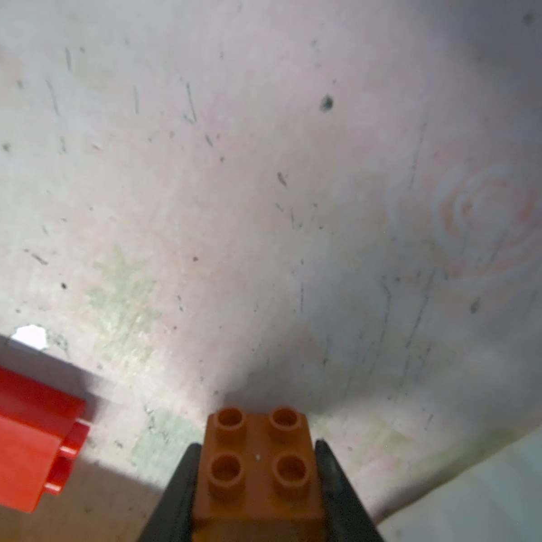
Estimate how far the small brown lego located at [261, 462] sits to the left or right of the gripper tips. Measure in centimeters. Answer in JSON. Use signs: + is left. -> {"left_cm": -0.3}
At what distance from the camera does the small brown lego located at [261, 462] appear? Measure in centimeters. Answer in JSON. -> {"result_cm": 8.1}
